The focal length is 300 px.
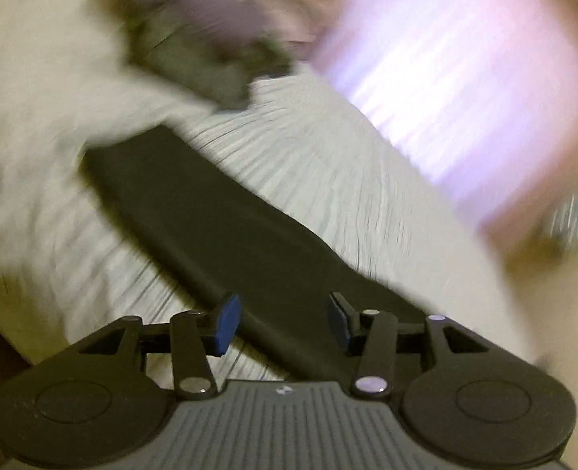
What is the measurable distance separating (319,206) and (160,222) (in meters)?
0.178

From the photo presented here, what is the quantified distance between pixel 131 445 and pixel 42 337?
132 mm

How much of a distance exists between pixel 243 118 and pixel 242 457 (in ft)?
1.022

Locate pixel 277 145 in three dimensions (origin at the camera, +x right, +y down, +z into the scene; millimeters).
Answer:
(-13, -99, 321)

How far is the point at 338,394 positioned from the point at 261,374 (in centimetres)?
13.3

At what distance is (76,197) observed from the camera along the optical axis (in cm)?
15.1

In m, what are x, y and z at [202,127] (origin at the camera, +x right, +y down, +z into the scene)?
(-0.078, -0.097, 0.250)

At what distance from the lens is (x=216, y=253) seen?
19.6 cm

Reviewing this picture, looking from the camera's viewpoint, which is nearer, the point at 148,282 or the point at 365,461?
the point at 365,461

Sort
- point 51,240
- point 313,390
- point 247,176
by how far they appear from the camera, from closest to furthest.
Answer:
point 313,390, point 51,240, point 247,176

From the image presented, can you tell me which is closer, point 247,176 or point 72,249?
point 72,249

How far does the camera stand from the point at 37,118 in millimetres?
136

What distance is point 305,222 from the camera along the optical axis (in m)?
0.280

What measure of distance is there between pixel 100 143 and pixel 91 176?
2.7 cm

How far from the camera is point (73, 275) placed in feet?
0.455

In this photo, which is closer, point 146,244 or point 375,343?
point 375,343

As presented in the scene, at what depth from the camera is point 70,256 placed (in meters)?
0.141

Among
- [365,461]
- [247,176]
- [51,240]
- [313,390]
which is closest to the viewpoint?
[365,461]

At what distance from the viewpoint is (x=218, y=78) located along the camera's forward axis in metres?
0.291

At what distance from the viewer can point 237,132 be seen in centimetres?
28.3

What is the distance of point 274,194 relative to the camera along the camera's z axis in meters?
0.271

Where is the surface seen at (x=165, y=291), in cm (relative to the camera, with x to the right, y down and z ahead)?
(-7.3, 3.4, 16.6)
